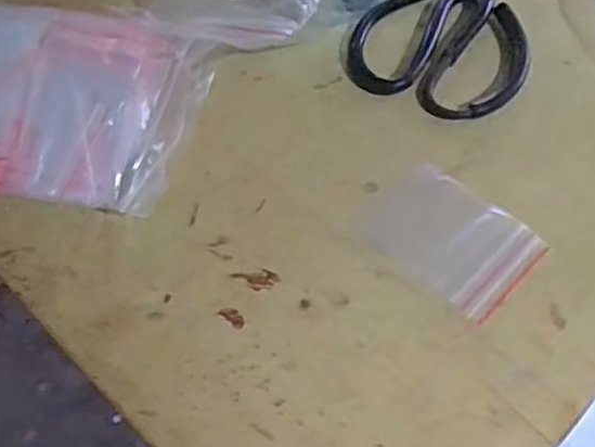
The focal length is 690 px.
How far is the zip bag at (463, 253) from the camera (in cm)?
37.4
